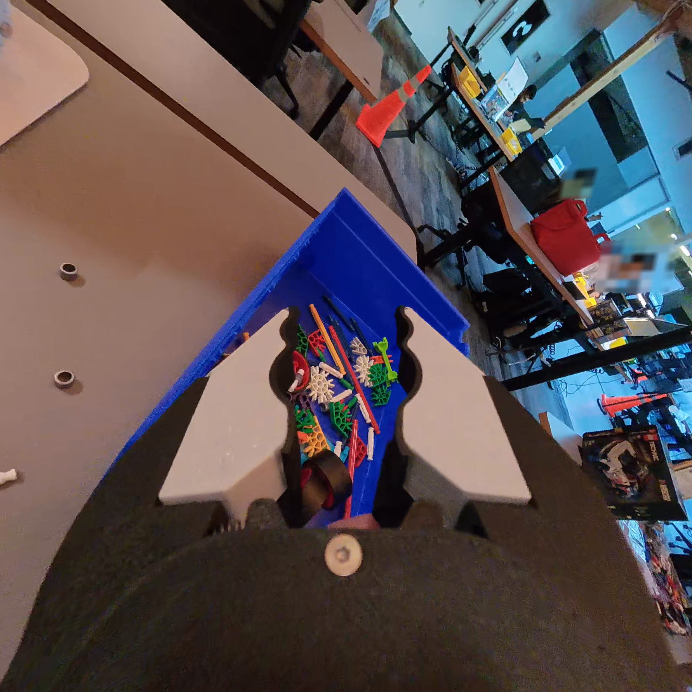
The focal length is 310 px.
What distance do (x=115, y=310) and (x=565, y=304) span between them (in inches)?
110.64

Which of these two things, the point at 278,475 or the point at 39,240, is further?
the point at 39,240

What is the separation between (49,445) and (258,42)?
1424 millimetres

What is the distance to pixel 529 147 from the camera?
2.296m

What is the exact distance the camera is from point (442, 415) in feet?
0.261

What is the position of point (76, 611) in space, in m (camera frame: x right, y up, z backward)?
(-0.040, -0.039, -0.047)

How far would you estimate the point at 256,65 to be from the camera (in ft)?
3.656

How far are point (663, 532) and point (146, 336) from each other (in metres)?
2.399

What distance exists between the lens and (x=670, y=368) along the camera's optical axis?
4434mm

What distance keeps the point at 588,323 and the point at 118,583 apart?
9.933 feet

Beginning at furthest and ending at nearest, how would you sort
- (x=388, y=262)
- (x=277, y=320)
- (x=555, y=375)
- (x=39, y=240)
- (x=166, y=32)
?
(x=555, y=375) > (x=166, y=32) > (x=388, y=262) > (x=39, y=240) > (x=277, y=320)

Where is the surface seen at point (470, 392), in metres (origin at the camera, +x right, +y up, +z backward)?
(0.034, -0.013, -0.087)

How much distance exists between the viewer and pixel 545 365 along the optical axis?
3118mm

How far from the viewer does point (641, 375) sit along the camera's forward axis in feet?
15.081

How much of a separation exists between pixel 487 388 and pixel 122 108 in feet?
1.317

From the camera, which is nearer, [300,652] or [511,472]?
[300,652]

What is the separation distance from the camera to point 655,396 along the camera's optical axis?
4.422 meters

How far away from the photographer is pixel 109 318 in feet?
0.732

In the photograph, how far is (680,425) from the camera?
4.193 meters

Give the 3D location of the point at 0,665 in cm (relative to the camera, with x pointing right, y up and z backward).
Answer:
(-15.6, -14.4, -14.5)

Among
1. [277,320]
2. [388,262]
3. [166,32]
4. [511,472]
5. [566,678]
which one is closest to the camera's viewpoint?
[566,678]

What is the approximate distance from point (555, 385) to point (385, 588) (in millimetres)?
4379

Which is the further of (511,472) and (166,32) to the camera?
(166,32)
